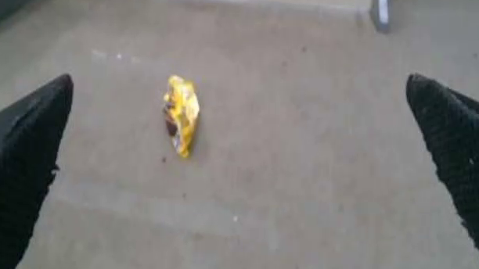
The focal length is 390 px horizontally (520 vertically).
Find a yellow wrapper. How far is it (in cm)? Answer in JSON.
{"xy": [180, 101], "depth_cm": 84.6}
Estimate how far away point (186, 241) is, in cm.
59.5
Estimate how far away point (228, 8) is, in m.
1.35
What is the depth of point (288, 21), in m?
1.25
